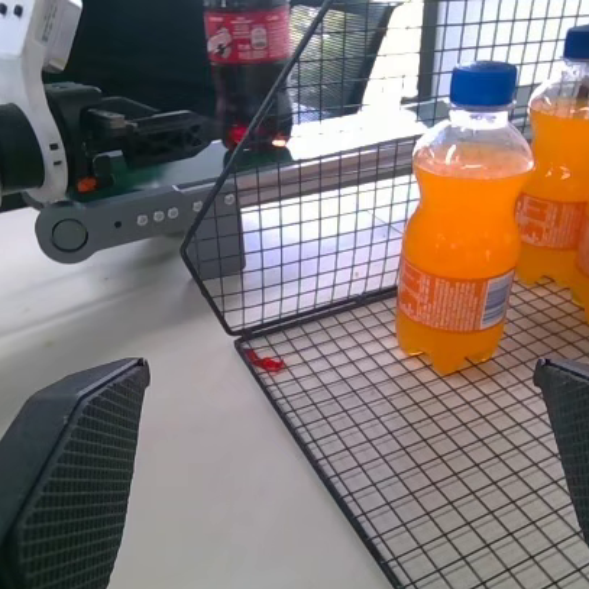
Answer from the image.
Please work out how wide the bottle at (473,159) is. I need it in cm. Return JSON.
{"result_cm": 5.0}
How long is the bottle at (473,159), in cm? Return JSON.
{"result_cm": 16.1}
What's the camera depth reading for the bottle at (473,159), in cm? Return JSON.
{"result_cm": 26.6}
